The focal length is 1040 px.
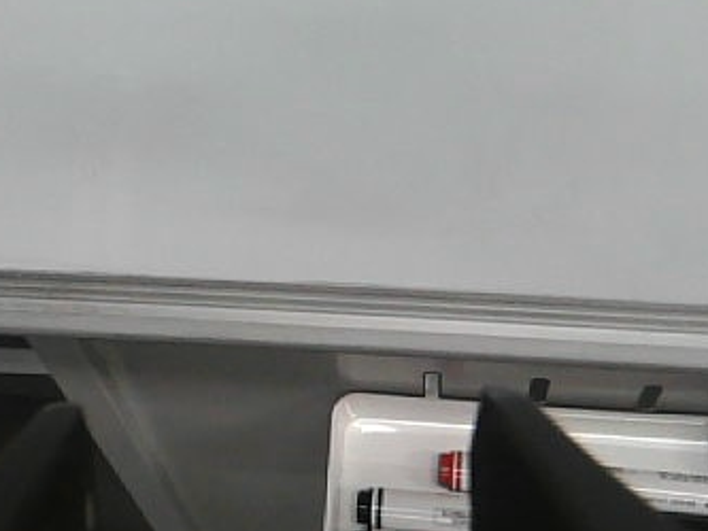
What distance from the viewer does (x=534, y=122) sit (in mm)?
259

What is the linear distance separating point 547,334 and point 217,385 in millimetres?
179

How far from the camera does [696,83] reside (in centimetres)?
25.1

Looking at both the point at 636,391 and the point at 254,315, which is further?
the point at 636,391

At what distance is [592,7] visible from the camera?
245 mm

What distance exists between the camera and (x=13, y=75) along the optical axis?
0.873ft

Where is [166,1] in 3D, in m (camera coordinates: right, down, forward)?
(-0.046, -0.066, 0.253)

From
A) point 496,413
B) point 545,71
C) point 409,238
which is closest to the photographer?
point 496,413

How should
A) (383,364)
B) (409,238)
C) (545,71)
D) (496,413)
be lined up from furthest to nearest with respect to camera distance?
(383,364) > (409,238) > (545,71) > (496,413)

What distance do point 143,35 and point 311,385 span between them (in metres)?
0.196

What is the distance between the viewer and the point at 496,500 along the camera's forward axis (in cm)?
10.7

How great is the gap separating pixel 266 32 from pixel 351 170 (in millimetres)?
42

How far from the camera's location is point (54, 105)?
0.883 feet

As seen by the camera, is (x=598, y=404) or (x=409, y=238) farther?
(x=598, y=404)

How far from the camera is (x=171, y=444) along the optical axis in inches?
18.92

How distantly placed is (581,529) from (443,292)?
0.648ft

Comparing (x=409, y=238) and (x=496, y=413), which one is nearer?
(x=496, y=413)

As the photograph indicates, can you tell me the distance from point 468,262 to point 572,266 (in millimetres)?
27

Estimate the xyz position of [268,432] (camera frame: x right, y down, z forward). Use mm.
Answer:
(-38, 73, 462)

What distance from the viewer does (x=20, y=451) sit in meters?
0.099

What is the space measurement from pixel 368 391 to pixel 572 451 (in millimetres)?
322

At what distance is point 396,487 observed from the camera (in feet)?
1.379

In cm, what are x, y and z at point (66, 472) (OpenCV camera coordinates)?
(-2.7, 2.0, 9.9)
